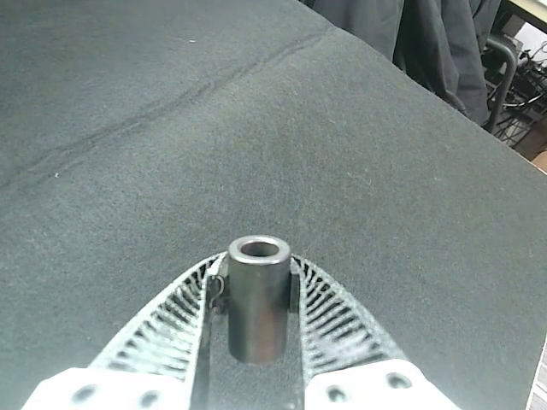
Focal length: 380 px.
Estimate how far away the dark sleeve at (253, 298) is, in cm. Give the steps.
True span ≈ 2.0 cm
Endpoints: (226, 298), (289, 300)
Span in pixels = sqrt((289 - 226)^2 + (300 - 298)^2) = 63 px
Distance = focal length * true span / span in pixels = 380 * 2.0 / 63 = 12.1 cm
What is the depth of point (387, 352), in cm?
8.8
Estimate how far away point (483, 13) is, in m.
0.82
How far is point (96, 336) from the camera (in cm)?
18.4
